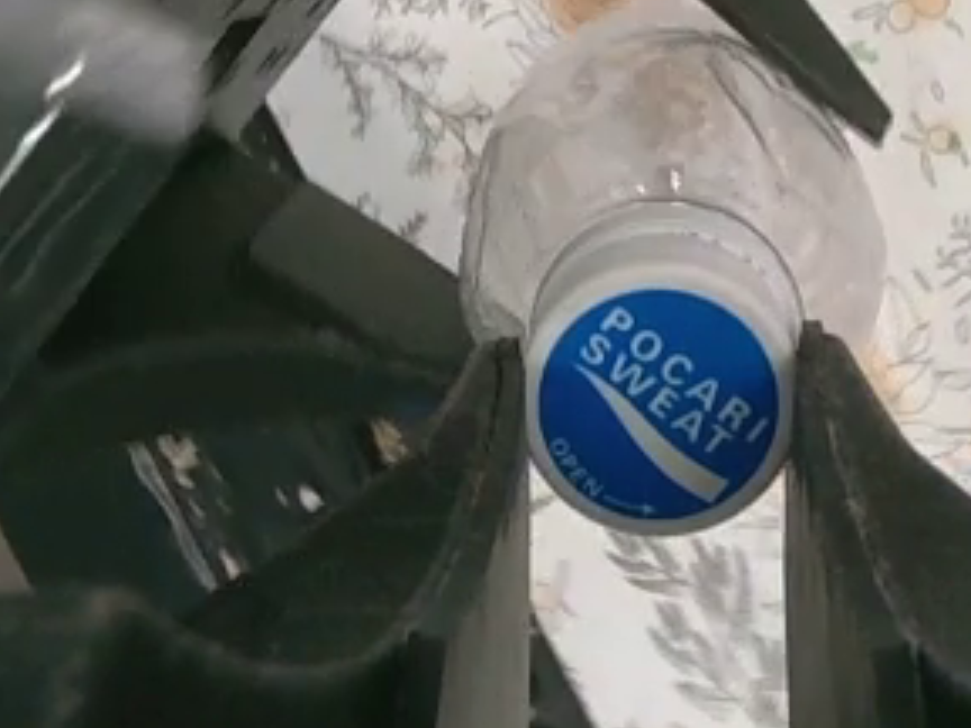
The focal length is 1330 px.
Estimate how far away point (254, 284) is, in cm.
16.1
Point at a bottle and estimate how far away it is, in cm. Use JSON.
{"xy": [665, 214], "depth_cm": 14.6}
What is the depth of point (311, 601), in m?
0.08
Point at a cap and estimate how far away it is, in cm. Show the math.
Location: (665, 325)
Endpoints: (644, 529), (677, 204)
Span in pixels = sqrt((677 - 644)^2 + (529 - 204)^2) = 327 px
True span: about 3.5 cm
Depth = focal length * true span / span in pixels = 1330 * 3.5 / 327 = 14.2 cm
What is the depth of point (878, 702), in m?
0.07
